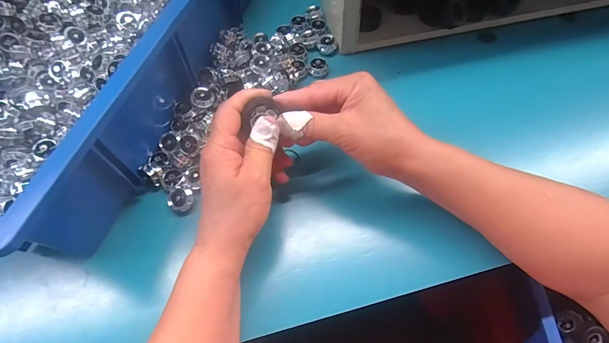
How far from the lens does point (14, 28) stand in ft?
1.360

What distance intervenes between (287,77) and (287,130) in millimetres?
137

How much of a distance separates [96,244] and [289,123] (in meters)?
0.219

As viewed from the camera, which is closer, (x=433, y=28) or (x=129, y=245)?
(x=129, y=245)

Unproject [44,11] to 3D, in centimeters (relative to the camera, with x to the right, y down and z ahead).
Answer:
(-32.8, -20.2, 42.4)

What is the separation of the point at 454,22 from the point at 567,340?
0.446 meters

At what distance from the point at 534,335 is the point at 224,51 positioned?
578 mm

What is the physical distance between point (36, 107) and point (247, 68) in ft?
0.750

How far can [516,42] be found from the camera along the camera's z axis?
444 mm

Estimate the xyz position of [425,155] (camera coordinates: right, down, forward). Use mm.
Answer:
(95, -12, 262)

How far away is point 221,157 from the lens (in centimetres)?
26.0

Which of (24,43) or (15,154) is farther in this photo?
(24,43)

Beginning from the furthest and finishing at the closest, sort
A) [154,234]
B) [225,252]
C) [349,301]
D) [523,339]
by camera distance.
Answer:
[523,339], [154,234], [349,301], [225,252]

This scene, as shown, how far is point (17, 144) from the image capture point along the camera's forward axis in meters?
0.319

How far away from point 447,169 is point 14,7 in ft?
1.735

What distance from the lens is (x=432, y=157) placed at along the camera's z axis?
10.29 inches

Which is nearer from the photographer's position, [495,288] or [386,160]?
[386,160]

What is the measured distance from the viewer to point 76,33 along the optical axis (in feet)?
1.381

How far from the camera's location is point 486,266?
294 millimetres

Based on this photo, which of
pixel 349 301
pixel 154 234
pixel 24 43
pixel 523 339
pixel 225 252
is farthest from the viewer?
pixel 523 339

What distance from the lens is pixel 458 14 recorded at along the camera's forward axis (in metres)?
0.427

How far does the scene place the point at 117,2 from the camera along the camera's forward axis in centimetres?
44.8

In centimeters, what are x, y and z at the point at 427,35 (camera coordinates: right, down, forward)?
(16.4, -18.1, 44.6)
